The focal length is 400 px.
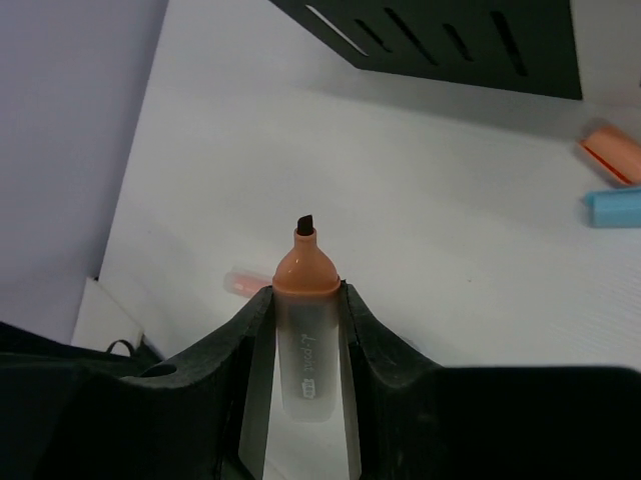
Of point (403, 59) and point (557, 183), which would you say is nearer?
point (557, 183)

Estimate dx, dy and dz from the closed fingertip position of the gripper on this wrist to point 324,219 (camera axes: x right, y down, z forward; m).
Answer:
(0.007, -0.041, 0.228)

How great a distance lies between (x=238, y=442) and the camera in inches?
2.96

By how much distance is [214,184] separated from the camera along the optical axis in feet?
1.56

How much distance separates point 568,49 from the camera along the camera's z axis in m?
0.20

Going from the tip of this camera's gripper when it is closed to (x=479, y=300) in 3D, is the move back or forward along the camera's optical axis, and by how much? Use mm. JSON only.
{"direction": "forward", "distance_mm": 142}

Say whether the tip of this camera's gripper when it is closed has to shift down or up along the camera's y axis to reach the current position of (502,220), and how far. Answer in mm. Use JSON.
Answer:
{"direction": "up", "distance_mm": 35}

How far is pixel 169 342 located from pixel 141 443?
1.671 ft

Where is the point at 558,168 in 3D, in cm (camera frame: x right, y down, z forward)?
(16.0, -5.1, 26.6)

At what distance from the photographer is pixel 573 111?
0.860 ft

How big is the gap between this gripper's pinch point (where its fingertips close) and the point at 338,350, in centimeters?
2.8

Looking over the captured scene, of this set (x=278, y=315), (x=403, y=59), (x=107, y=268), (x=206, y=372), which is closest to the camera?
(x=206, y=372)

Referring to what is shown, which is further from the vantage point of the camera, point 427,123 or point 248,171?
point 248,171

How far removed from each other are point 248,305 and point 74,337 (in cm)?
69.5

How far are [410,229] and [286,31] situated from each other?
0.26 metres

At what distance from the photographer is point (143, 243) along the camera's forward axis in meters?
0.56

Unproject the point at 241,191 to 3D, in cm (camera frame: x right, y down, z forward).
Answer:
(-9.1, -5.8, 44.6)

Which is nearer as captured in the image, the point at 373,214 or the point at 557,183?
the point at 557,183

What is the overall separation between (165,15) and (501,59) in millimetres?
511

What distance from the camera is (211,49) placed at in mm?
492

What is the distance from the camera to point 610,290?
0.25 m

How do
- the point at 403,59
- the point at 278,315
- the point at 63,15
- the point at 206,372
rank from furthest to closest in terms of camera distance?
the point at 63,15 > the point at 403,59 > the point at 278,315 > the point at 206,372

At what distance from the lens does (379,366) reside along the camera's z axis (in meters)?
0.07

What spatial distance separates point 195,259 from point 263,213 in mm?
124

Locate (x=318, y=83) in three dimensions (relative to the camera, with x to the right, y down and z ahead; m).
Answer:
(-0.003, -0.157, 0.389)

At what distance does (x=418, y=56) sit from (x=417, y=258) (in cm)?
15.2

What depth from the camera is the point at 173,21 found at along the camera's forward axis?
0.55 metres
